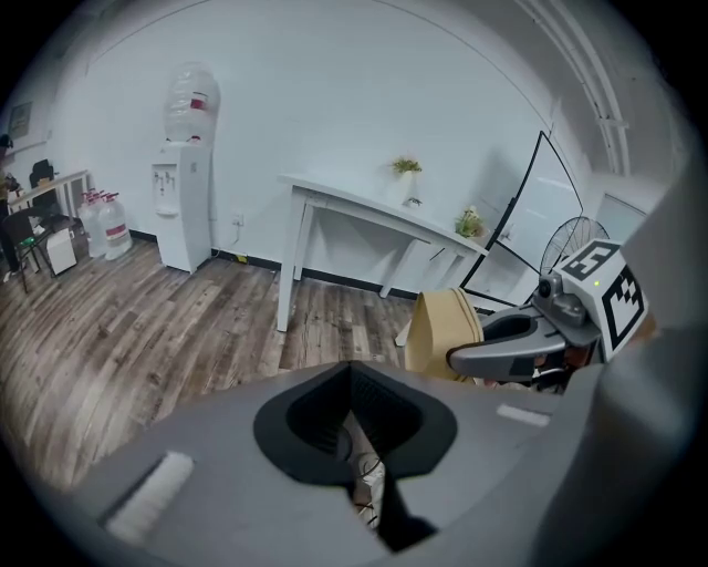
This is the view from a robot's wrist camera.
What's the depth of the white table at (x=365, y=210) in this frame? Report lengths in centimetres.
Around 54.1 centimeters
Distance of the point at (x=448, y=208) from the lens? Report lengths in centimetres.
Around 112.0 centimeters
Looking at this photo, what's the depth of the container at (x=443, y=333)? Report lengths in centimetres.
Around 14.2 centimeters
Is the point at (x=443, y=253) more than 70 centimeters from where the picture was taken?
Yes
